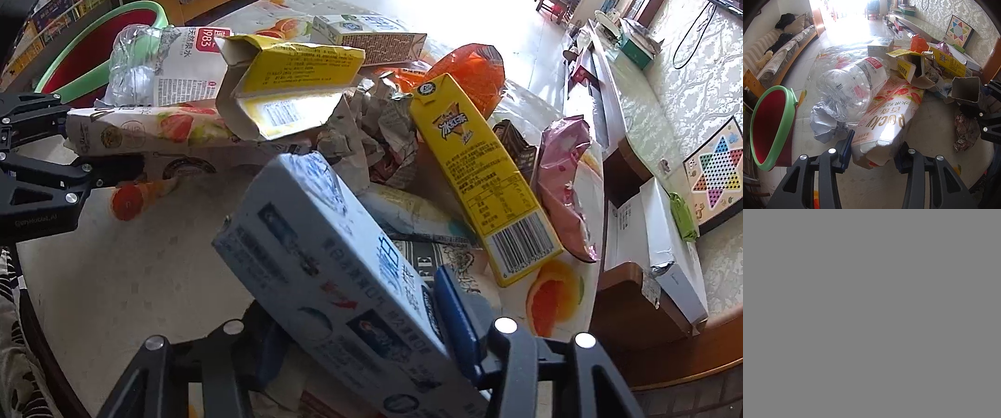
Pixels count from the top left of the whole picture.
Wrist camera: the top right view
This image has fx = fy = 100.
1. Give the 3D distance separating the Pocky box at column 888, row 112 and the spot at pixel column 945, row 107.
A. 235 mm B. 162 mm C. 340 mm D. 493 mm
B
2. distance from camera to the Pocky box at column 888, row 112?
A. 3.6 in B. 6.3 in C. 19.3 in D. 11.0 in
A
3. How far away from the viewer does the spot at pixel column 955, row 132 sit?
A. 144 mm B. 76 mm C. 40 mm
A
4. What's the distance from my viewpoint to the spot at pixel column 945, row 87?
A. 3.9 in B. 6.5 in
B
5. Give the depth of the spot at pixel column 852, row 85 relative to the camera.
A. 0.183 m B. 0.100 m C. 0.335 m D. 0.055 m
B
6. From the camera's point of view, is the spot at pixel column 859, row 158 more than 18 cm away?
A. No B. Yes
A
